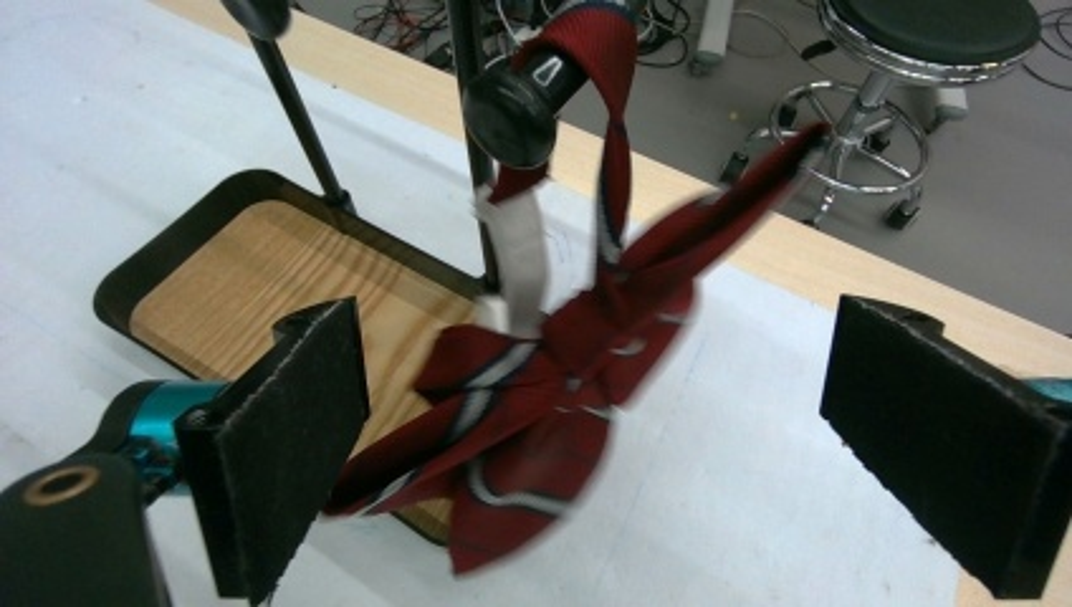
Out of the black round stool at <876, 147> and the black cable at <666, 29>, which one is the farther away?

The black cable.

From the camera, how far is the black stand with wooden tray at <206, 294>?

0.255 metres.

